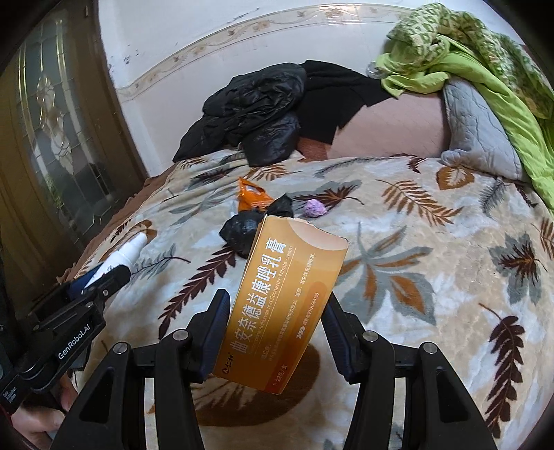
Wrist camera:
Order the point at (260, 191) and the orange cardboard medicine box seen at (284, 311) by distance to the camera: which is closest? orange cardboard medicine box seen at (284, 311)
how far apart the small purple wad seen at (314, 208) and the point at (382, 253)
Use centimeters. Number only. 12.3
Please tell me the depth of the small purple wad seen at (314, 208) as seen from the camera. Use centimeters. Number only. 31.3
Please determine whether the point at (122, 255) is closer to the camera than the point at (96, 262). yes
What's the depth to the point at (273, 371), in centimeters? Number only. 10.5
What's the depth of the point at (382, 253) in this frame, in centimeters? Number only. 23.5
